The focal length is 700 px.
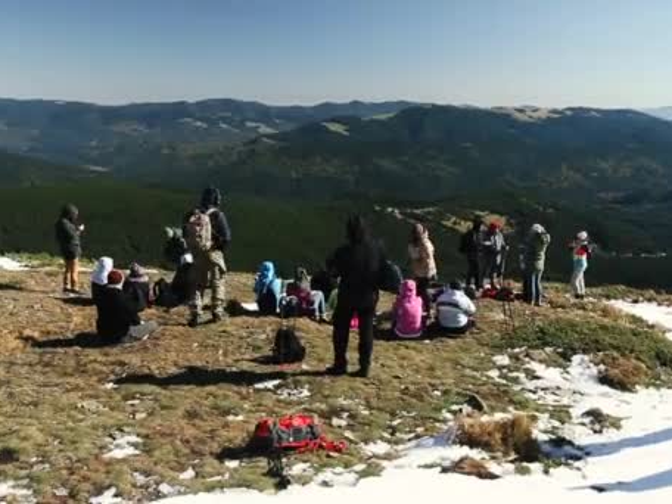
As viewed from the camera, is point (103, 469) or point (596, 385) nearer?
point (103, 469)

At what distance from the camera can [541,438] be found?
10873 millimetres

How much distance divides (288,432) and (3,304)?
11.8 meters

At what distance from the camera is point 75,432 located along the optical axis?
1003 cm

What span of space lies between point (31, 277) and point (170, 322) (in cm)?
874

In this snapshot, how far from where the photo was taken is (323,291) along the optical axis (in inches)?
755

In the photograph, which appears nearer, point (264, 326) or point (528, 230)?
point (264, 326)

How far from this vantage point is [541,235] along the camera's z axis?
2156 cm

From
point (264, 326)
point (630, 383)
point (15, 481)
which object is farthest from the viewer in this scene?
point (264, 326)

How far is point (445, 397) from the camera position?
1271 centimetres

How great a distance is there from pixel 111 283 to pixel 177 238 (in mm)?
3275

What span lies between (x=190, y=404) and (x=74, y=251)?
10.2 meters

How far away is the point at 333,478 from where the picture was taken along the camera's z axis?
29.5ft

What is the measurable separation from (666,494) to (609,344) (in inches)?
327

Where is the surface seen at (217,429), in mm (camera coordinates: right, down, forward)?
(-1758, 2641, 10452)

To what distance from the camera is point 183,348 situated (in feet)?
48.8

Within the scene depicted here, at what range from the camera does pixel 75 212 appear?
2017 centimetres

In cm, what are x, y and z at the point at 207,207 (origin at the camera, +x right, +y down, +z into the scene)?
(-290, -101, 1588)

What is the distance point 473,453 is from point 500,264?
14039 millimetres

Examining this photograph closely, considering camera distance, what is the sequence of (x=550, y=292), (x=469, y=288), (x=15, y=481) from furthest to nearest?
(x=550, y=292) → (x=469, y=288) → (x=15, y=481)

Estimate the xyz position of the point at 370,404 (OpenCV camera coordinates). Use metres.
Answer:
(0.60, 2.64, 12.00)

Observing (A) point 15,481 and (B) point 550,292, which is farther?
(B) point 550,292

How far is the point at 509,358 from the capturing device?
15687mm
